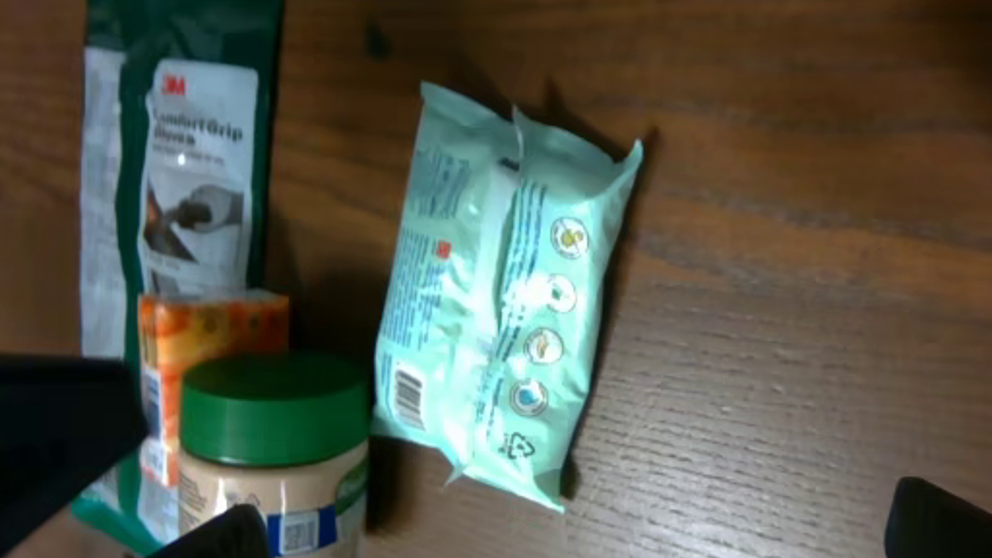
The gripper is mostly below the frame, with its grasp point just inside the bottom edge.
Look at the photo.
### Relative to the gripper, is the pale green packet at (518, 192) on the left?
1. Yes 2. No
1

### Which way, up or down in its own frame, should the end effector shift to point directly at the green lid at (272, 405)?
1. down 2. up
1

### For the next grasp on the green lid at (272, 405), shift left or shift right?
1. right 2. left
2

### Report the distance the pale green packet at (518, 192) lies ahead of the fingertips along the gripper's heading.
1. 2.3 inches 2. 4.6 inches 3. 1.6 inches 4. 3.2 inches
2

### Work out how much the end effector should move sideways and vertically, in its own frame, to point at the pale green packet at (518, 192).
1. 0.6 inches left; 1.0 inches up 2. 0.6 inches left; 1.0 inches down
1

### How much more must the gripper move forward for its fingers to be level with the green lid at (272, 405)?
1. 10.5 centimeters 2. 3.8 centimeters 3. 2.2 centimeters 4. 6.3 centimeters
1

